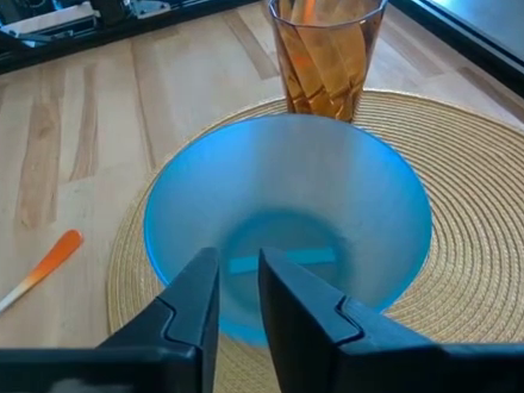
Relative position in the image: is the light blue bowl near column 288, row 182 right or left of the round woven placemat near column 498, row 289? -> Left
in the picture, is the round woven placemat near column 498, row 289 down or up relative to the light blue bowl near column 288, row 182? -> Down
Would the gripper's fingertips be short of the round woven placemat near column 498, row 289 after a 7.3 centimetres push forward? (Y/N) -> Y
